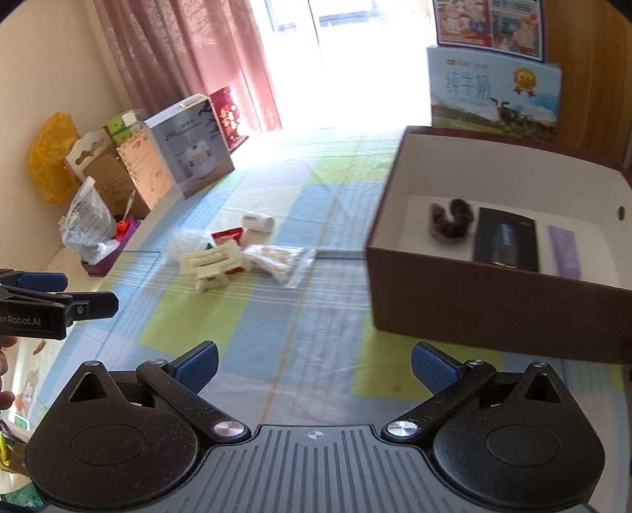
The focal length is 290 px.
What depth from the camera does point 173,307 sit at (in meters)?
0.375

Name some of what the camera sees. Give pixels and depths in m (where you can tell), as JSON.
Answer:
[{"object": "purple tube", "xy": [565, 248], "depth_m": 0.268}, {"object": "brown box", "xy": [490, 304], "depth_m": 0.199}, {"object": "dark scrunchie", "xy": [450, 219]}, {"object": "black box", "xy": [505, 245], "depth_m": 0.269}, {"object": "holder", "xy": [211, 262], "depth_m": 0.374}]

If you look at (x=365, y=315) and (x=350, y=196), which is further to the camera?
(x=350, y=196)

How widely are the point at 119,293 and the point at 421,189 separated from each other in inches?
20.28

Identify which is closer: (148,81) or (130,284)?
(130,284)

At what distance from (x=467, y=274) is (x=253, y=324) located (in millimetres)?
235

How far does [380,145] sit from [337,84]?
119.9 cm

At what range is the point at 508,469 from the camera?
0.038 m

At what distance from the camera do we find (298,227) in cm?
43.0

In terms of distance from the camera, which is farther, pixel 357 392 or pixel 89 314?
pixel 357 392

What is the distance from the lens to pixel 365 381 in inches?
10.24

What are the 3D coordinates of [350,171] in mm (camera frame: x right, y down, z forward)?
(64, -182, 506)

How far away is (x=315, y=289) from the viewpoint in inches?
13.74

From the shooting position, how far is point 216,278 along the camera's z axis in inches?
15.26

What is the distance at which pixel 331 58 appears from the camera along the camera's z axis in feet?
4.356

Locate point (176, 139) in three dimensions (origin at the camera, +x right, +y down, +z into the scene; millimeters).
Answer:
(-268, -259, 486)

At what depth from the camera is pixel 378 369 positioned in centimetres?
26.6

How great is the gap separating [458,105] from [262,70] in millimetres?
1151
